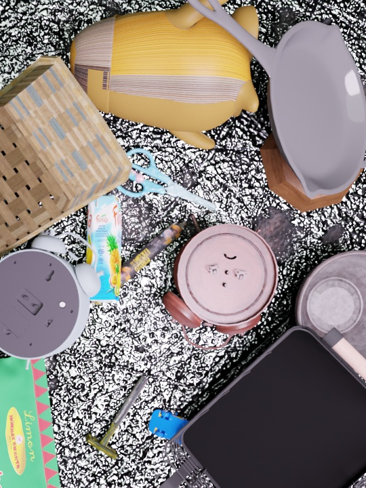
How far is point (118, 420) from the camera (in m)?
0.76
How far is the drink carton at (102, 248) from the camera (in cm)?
74.1
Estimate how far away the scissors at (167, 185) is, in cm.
77.3
